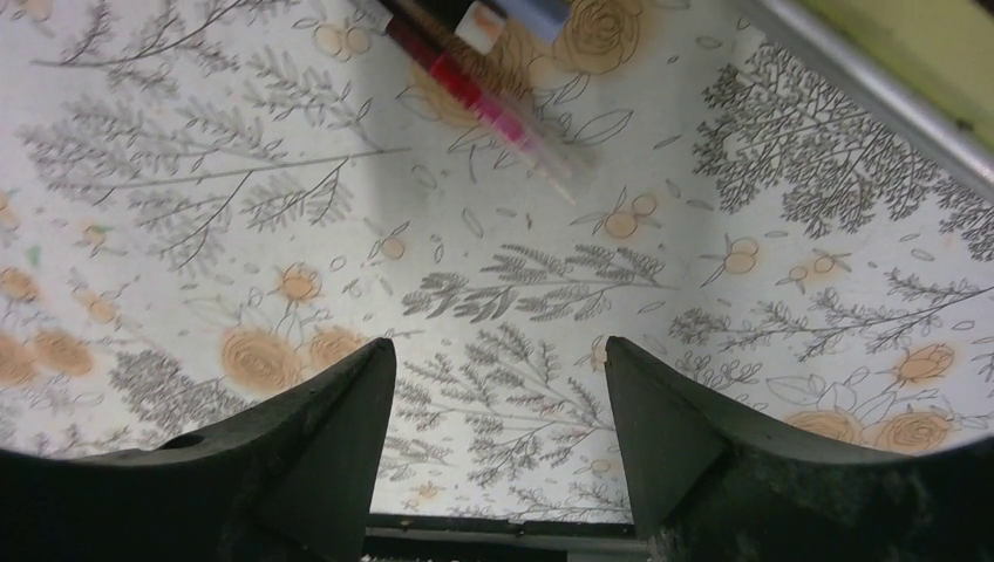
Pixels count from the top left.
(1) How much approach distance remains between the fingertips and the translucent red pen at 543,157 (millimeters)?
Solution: 63
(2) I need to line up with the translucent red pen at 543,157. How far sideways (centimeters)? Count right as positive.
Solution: 1.5
